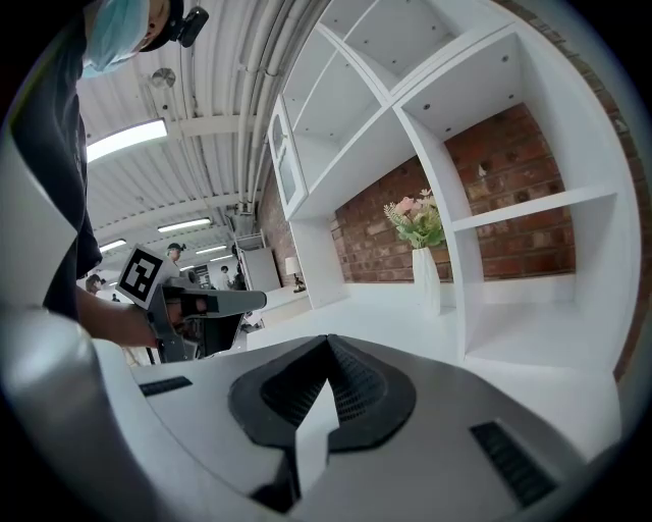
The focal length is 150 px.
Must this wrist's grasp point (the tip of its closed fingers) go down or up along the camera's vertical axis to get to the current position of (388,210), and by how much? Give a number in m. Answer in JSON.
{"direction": "up", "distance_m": 0.179}

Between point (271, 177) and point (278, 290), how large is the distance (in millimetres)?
1697

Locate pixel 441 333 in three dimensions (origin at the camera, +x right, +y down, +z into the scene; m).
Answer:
(0.288, 0.191, 0.314)

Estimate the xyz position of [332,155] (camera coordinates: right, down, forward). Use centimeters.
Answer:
(2.4, -48.4, 64.7)

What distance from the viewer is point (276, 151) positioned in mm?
753

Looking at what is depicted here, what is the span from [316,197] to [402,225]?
36.6cm

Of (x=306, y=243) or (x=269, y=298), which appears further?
(x=269, y=298)

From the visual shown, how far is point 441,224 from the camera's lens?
344 millimetres

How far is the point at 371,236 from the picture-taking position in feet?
2.46

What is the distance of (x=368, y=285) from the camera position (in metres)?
0.73

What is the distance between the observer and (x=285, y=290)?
2.11 m

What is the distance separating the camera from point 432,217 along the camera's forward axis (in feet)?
1.14

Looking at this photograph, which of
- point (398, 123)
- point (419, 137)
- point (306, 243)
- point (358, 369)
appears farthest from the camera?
point (306, 243)

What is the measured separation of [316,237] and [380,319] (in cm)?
55.6

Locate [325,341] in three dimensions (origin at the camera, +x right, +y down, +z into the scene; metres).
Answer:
(-0.001, 0.057, 0.099)

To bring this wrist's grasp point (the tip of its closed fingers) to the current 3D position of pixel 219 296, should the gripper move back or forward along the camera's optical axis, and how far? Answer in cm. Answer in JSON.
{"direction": "forward", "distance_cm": 5.2}

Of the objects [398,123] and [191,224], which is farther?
[191,224]

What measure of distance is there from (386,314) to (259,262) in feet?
8.49

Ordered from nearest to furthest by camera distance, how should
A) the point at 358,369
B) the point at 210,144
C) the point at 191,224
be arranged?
the point at 358,369 < the point at 210,144 < the point at 191,224

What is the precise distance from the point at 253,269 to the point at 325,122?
2560 millimetres

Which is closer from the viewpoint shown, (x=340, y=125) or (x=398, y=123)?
(x=398, y=123)

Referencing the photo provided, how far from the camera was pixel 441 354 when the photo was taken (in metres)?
0.25

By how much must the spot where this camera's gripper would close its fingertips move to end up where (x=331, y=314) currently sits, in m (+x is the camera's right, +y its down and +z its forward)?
(0.026, 0.210, 0.590)

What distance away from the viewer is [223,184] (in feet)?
8.25

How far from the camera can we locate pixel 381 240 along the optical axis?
27.62 inches

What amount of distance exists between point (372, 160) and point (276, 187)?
1882 millimetres

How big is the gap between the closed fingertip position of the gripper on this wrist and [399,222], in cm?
37.6
